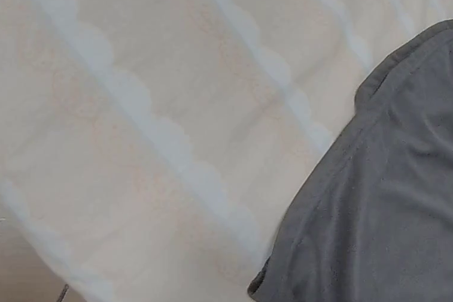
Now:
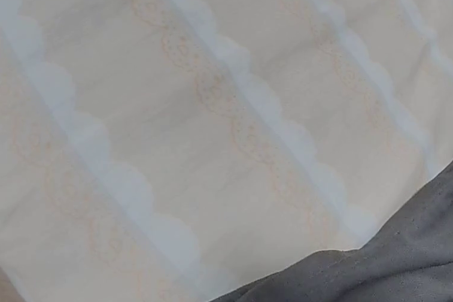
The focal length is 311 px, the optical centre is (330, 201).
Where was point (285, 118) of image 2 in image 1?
out of view
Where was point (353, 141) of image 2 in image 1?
out of view
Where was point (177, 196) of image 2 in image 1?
[100, 13]
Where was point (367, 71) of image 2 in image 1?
out of view
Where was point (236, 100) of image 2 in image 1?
out of view
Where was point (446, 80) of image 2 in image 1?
out of view
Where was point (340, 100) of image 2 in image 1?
out of view
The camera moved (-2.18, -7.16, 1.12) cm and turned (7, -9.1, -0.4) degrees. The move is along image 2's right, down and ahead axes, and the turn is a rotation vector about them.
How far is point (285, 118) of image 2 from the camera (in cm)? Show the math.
Match in image 1: out of view, so can't triangulate
Estimated depth ≈ 15.6 cm
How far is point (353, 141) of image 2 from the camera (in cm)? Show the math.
Match in image 1: out of view, so can't triangulate
Estimated depth ≈ 17.7 cm
